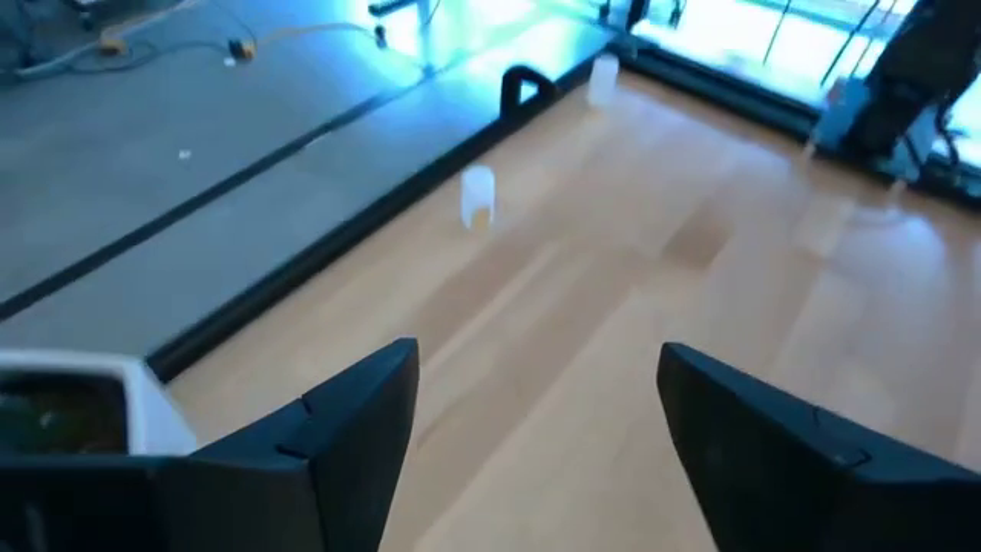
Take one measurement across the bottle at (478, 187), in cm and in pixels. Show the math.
Physical span: about 6.8 cm
Opposite edges: (478, 164), (478, 229)
Apparent span = 229 - 164 = 65 px
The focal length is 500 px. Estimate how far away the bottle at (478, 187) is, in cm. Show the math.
Depth = focal length * physical span / apparent span = 500 * 6.8 / 65 = 52.3 cm
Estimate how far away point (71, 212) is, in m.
1.680
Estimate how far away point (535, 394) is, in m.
0.413
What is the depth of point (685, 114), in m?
0.683
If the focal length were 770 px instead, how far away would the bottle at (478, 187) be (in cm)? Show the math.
Depth = focal length * physical span / apparent span = 770 * 6.8 / 65 = 80.6 cm
